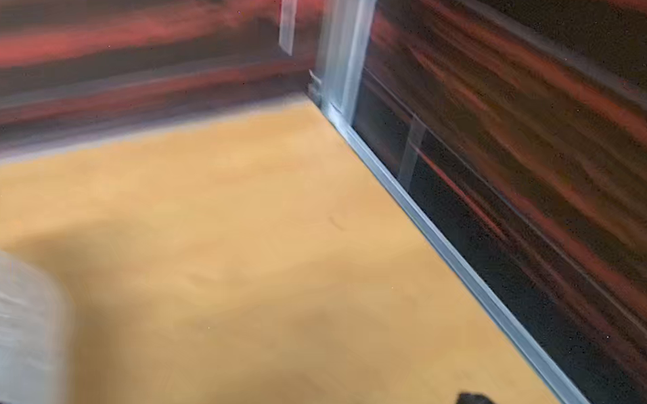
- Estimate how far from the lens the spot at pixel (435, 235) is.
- 46.8 centimetres from the camera.
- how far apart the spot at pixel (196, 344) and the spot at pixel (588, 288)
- About 26.6 centimetres apart.
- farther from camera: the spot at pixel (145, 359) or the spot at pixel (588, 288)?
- My answer is the spot at pixel (588, 288).
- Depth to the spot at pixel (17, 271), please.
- 19.3 centimetres.
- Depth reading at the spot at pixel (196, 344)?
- I'd say 29.3 centimetres.
